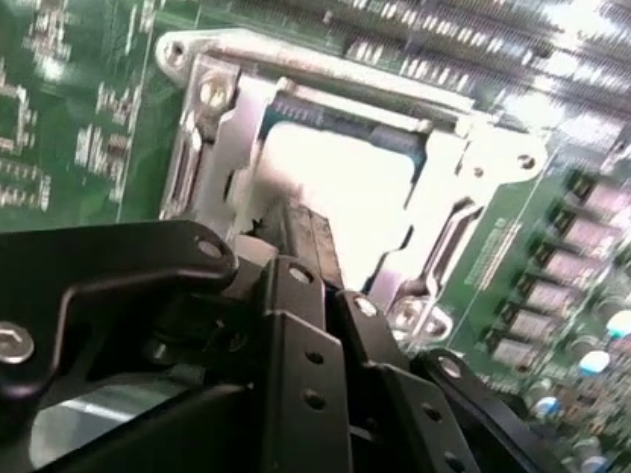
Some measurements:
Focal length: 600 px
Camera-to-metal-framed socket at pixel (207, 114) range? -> 155 millimetres
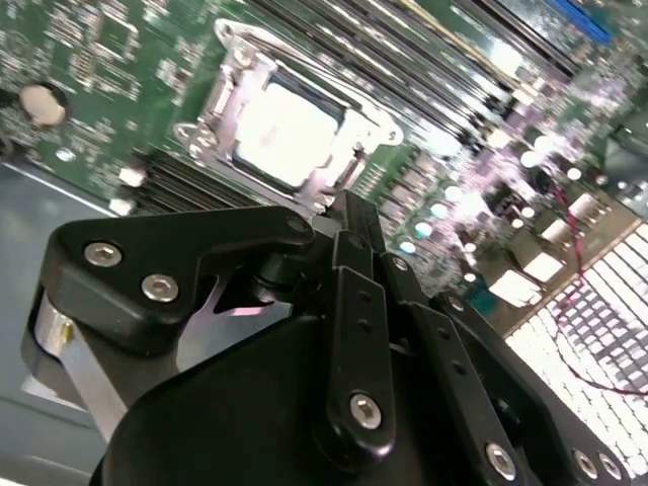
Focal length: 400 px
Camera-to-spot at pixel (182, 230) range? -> 91 millimetres
